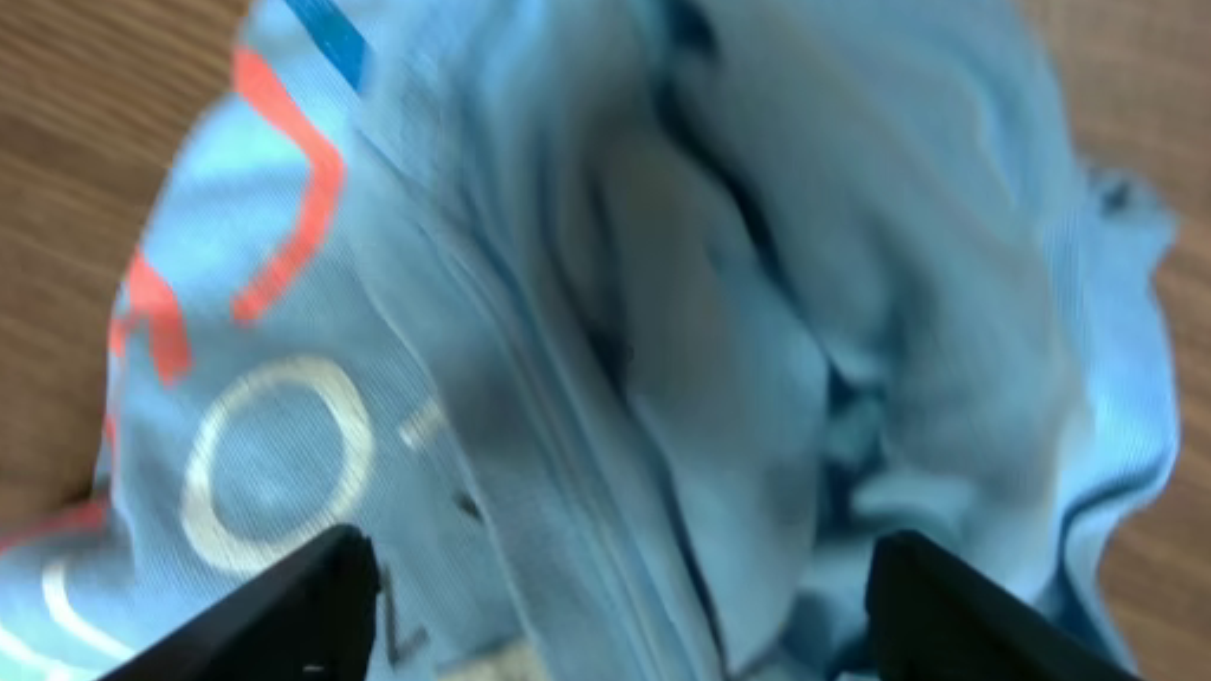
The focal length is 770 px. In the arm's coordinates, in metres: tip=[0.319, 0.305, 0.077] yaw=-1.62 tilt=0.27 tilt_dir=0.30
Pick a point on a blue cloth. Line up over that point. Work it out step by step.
Blue cloth: at (635, 299)
Spot straight below the gripper: (627, 519)
Error right in the image ≈ 0.001 m
Error up in the image ≈ 0.029 m
Image right, in the arm's axes = (cos(yaw), sin(yaw)) = (cos(-1.62), sin(-1.62)) = (-0.049, -0.999)
Image up, in the arm's axes = (-sin(yaw), cos(yaw)) = (0.999, -0.049)
Move = error right × image right + error up × image up = 0.001 × (-0.049, -0.999) + 0.029 × (0.999, -0.049) = (0.029, -0.002) m
Target = tip + move = (0.319, 0.305) + (0.029, -0.002) = (0.348, 0.303) m
Length of the move = √(0.029² + (-0.002)²) = 0.029 m
Lined up before the move (within 0.02 m)? 0.029 ≥ 0.02, so no
